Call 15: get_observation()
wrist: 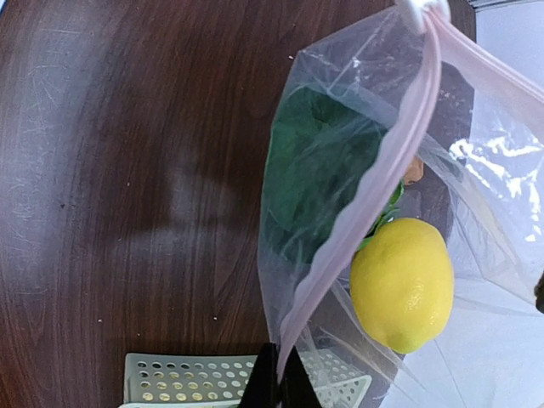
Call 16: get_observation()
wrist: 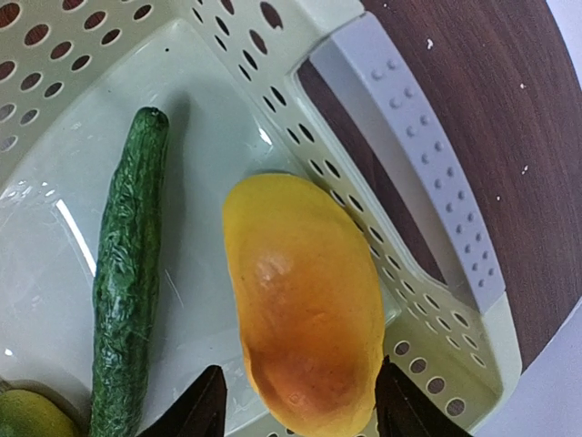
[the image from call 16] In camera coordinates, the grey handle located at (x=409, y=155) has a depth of 6 cm.
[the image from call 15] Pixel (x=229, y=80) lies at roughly 25 cm from the camera.
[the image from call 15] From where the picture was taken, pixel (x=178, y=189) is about 24 cm away.
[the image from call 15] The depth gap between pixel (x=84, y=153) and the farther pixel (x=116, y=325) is 3 cm.
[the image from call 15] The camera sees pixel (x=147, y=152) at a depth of 22 cm.
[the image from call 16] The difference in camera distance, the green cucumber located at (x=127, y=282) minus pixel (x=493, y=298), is 3 cm.
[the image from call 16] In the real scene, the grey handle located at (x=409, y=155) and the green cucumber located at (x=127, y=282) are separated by 10 cm, point to point.
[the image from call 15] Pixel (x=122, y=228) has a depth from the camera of 22 cm.
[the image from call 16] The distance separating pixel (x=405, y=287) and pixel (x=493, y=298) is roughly 5 cm.
